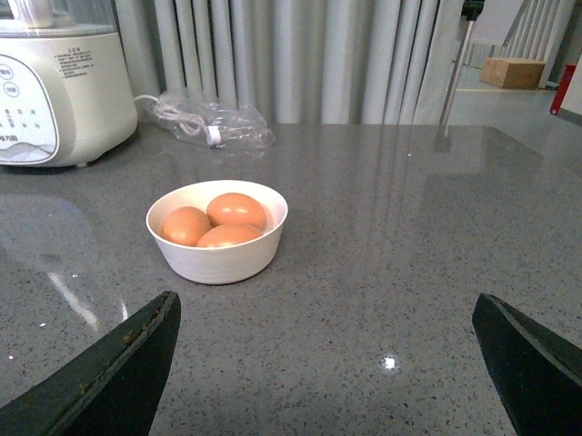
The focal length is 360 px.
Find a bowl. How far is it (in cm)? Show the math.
Position in the image: (221, 265)
Edge pixels: (150, 232), (281, 232)
Span in pixels = 281 - 150 = 131 px
True span: about 10.4 cm
Distance from the camera = focal length * true span / span in pixels = 360 * 10.4 / 131 = 28.6 cm
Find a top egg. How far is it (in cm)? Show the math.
Position in the image: (231, 208)
Edge pixels: (207, 207), (265, 212)
Span in pixels = sqrt((265 - 207)^2 + (212 - 207)^2) = 58 px
True span: about 5.3 cm
Distance from the camera = focal length * true span / span in pixels = 360 * 5.3 / 58 = 32.9 cm
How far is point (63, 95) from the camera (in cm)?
43.3
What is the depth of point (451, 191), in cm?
45.3
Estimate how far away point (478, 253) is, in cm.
33.6
